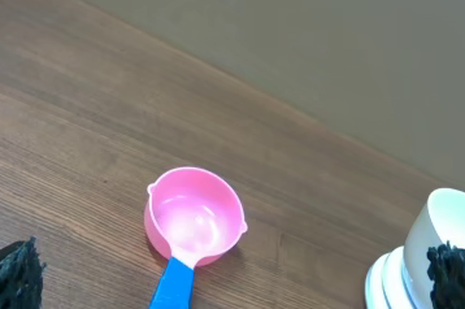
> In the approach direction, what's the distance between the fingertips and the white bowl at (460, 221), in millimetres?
236 millimetres
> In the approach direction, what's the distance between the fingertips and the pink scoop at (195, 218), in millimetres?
194 millimetres
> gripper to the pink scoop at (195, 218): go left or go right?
left
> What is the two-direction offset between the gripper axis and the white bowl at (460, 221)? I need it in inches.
right by 7.8 inches, down by 7.3 inches
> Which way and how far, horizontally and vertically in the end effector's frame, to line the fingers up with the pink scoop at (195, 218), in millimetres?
left by 40 millimetres, down by 147 millimetres
